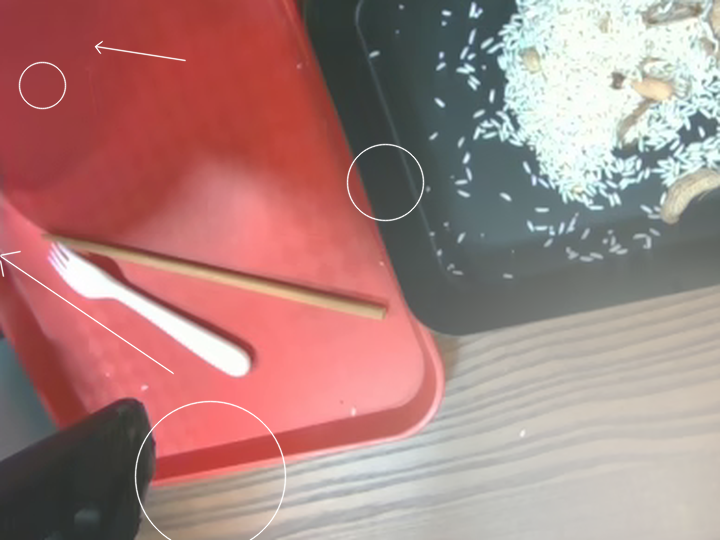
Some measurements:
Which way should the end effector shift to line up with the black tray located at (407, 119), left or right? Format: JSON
{"value": "left"}

